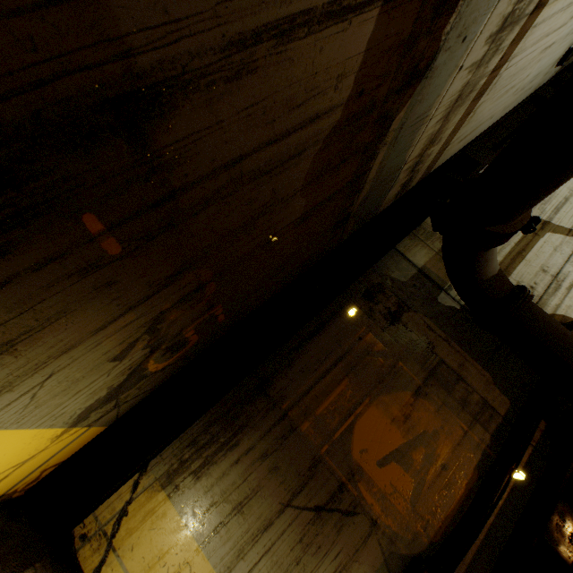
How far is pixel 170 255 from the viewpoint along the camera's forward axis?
4.99ft

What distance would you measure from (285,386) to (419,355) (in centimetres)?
172

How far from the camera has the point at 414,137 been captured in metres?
2.87

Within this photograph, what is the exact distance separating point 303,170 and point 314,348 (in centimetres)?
223

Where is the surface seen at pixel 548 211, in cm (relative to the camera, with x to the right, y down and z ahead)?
(444, -127, 486)

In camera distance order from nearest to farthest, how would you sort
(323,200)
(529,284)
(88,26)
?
1. (88,26)
2. (323,200)
3. (529,284)

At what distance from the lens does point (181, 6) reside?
778 mm

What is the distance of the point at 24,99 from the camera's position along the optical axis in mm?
695

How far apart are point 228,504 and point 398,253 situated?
368cm

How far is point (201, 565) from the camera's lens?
2549mm

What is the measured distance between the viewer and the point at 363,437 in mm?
3113

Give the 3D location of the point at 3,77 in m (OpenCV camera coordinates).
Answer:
(-0.64, -0.47, 0.64)

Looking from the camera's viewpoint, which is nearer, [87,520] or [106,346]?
[106,346]

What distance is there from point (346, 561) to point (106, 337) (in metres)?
2.94

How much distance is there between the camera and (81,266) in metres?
1.17

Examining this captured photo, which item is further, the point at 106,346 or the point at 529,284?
the point at 529,284

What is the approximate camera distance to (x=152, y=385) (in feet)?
9.12

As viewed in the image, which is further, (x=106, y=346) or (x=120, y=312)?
(x=106, y=346)

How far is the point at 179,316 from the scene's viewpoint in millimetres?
2111

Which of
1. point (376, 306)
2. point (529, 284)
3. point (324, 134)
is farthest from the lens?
point (529, 284)

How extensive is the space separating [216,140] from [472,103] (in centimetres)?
374

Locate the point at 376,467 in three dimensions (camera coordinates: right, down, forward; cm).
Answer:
(94, 190, 300)

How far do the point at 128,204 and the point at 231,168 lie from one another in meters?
0.50
